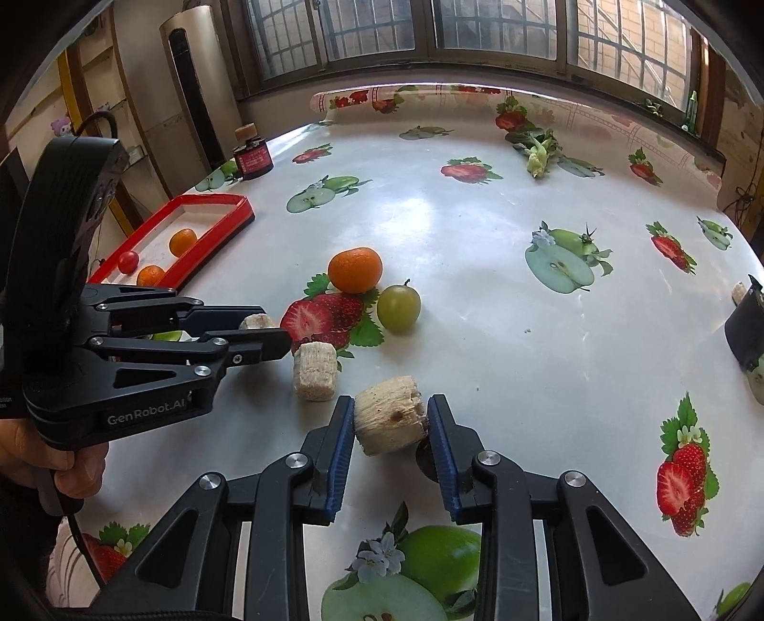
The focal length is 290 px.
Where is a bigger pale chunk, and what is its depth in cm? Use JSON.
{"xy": [389, 421], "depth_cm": 11.0}
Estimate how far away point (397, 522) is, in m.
0.11
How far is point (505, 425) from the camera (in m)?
0.14
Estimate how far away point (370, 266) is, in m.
0.18
